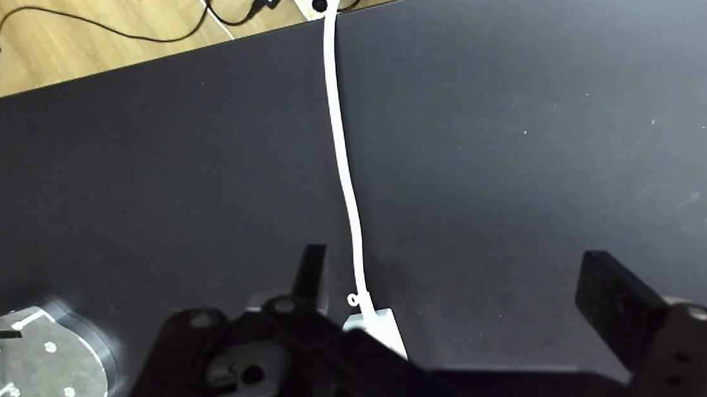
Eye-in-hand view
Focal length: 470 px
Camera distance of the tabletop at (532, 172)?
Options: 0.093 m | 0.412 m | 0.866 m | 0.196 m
0.412 m
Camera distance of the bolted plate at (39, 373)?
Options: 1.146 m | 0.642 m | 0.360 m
0.642 m
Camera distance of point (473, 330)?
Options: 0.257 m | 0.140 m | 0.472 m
0.472 m
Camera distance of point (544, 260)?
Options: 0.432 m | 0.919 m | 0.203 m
0.432 m
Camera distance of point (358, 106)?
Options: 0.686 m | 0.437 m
0.437 m
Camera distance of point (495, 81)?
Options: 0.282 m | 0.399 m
0.399 m
